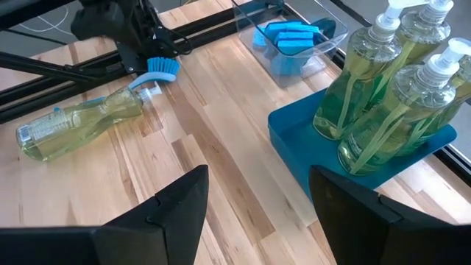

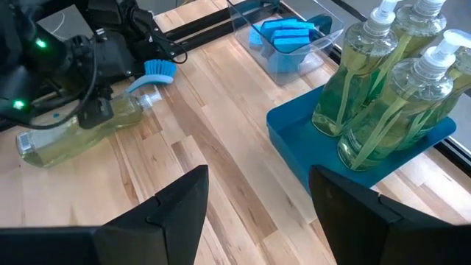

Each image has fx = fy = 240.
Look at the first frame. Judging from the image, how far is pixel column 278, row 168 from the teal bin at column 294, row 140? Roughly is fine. Looks like 0.07 m.
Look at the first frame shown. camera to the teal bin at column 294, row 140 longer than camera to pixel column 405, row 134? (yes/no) Yes
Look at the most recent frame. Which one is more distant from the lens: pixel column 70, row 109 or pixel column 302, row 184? Pixel column 70, row 109 is deeper.
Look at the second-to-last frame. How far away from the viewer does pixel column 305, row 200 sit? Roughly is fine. 0.39 m.
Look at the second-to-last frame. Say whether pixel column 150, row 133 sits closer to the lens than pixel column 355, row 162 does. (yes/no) No
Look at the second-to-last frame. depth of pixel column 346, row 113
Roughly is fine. That's 0.39 m.
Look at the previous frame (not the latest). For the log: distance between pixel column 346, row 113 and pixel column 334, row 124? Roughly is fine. Approximately 0.04 m.
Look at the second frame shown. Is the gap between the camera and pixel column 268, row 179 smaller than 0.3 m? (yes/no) No
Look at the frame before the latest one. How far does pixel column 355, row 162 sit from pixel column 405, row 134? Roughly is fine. It comes to 0.09 m.
